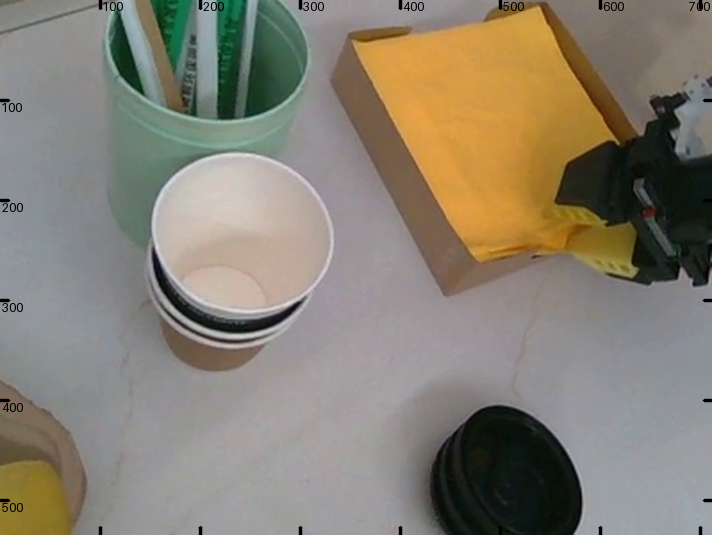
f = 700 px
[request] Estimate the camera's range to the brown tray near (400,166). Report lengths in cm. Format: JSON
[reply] {"result_cm": 51.2}
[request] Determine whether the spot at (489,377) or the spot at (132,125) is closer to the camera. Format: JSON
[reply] {"result": "spot at (132,125)"}
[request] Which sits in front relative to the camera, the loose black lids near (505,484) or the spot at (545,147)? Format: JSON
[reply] {"result": "loose black lids near (505,484)"}
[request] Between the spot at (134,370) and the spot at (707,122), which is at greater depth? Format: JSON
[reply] {"result": "spot at (707,122)"}
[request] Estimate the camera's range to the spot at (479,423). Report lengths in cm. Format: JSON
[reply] {"result_cm": 43.4}
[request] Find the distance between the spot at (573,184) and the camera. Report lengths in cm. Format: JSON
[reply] {"result_cm": 46.9}
